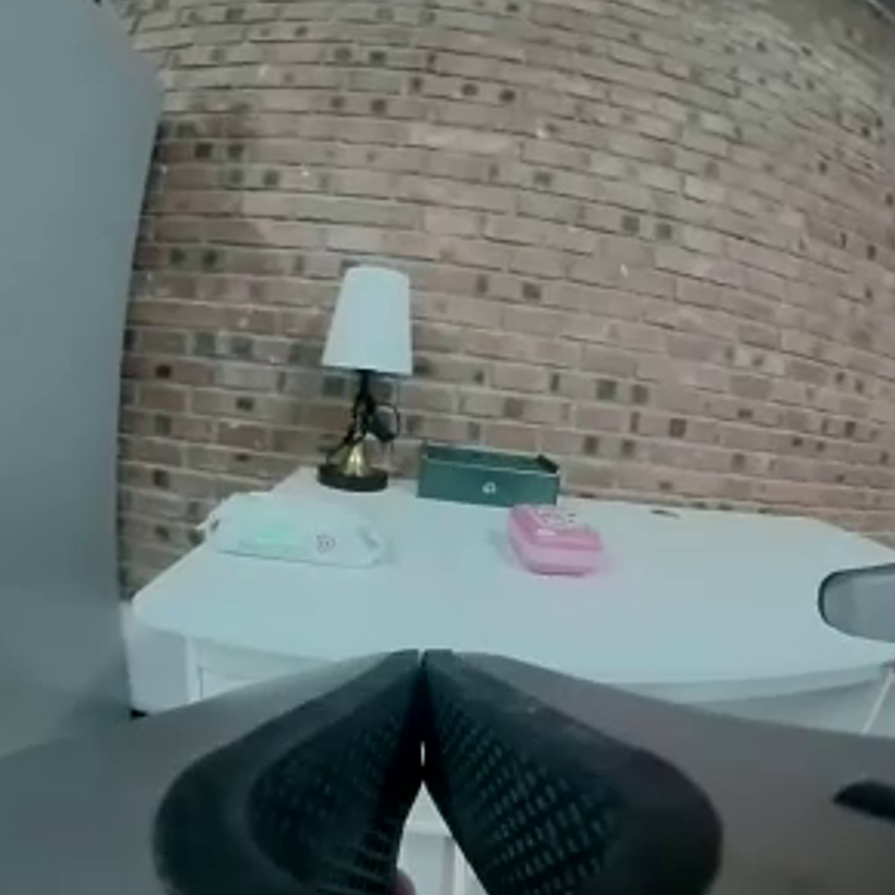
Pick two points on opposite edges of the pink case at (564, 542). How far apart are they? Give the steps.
Actual size ≈ 11.1 cm
Edges: (512, 542), (604, 542)
Size in the image = 604 - 512 = 92 px
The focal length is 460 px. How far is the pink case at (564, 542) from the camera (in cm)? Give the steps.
Distance from the camera = focal length · actual size / size in the image = 460 · 11.1 / 92 = 55.5 cm
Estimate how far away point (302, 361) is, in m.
0.935
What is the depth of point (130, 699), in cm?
94.8
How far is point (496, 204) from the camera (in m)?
0.910
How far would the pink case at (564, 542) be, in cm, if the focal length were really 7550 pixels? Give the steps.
Distance from the camera = focal length · actual size / size in the image = 7550 · 11.1 / 92 = 910.9 cm
